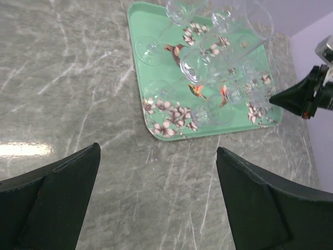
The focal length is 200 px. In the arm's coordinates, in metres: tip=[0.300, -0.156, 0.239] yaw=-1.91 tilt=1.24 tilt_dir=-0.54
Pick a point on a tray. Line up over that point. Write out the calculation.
Tray: at (155, 76)
Going straight down, the gripper lands at: (94, 171)
Error right in the picture: about 0.098 m
Error up in the picture: about 0.200 m
Picture right, in the arm's axes = (cos(yaw), sin(yaw)) = (cos(-1.91), sin(-1.91)) = (-0.333, -0.943)
Picture up, in the arm's axes = (-sin(yaw), cos(yaw)) = (0.943, -0.333)
Move = error right * picture right + error up * picture up = 0.098 * (-0.333, -0.943) + 0.200 * (0.943, -0.333) = (0.156, -0.159) m
Target = tip + move = (0.300, -0.156) + (0.156, -0.159) = (0.456, -0.315) m
Length of the move = sqrt(0.156^2 + (-0.159)^2) = 0.223 m
Lined up before the move (within 0.02 m)? 0.223 >= 0.02, so no
